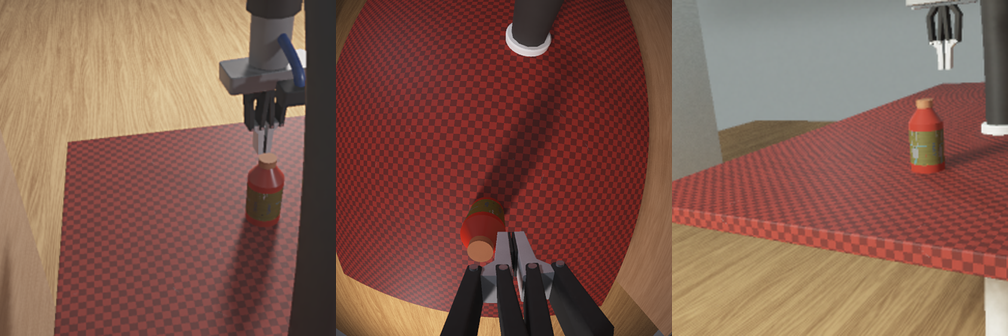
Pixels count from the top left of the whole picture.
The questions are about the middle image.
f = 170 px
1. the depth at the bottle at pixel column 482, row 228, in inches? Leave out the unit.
7.9
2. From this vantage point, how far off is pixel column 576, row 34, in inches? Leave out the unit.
11.0
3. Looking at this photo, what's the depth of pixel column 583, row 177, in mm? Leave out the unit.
308
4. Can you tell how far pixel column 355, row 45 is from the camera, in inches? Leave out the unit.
10.1
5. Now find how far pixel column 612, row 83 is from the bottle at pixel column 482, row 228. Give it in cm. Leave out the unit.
37.9
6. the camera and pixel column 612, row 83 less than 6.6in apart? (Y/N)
N
